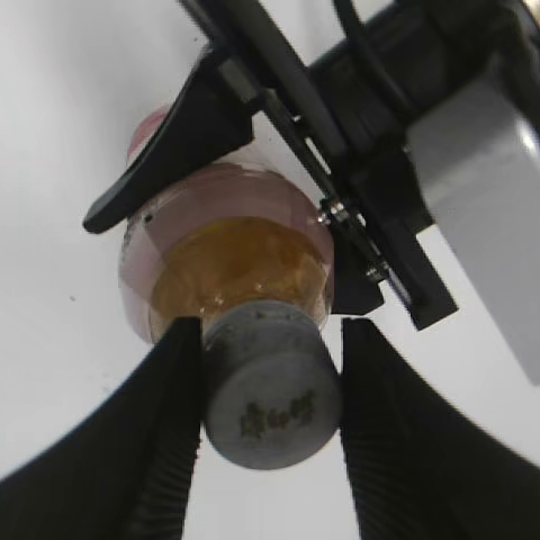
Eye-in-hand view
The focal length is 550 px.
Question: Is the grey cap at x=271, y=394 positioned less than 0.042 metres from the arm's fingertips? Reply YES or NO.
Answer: YES.

